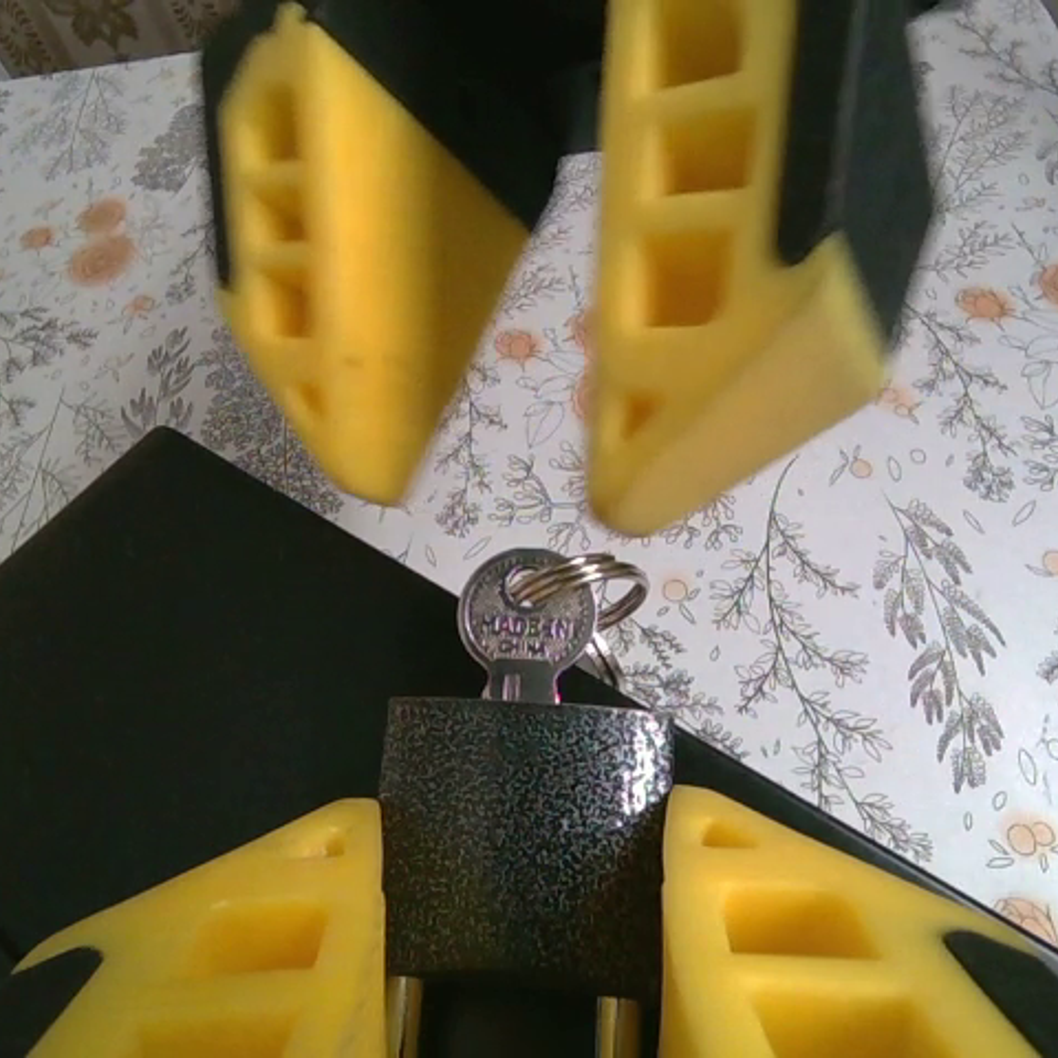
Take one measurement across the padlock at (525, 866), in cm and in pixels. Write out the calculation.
Real size ≈ 2.7 cm
Edge pixels: (525, 704), (525, 995)
Size in the image = 995 - 704 = 291 px
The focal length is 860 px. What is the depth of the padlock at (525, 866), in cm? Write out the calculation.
Depth = focal length · real size / size in the image = 860 · 2.7 / 291 = 8.0 cm
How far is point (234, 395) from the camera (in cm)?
40.2
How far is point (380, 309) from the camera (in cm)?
12.4
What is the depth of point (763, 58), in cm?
8.1
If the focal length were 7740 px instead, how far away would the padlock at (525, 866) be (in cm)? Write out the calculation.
Depth = focal length · real size / size in the image = 7740 · 2.7 / 291 = 71.8 cm
